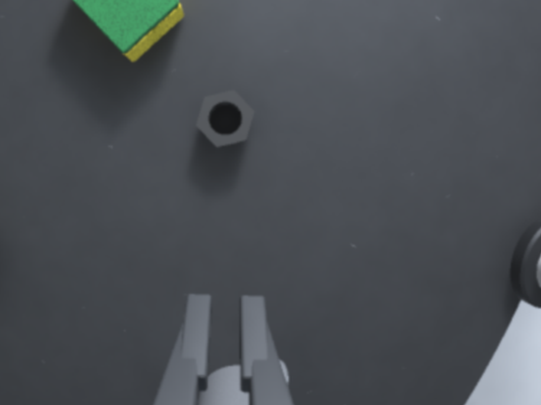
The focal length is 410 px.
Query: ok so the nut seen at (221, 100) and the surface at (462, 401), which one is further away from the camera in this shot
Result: the surface at (462, 401)
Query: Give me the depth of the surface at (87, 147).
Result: 0.308 m
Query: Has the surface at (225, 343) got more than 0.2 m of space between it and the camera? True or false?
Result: true
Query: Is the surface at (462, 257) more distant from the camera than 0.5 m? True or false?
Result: false
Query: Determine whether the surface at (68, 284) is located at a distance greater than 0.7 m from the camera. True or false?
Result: false
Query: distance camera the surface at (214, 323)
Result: 0.334 m
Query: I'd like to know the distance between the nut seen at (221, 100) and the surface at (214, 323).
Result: 0.183 m
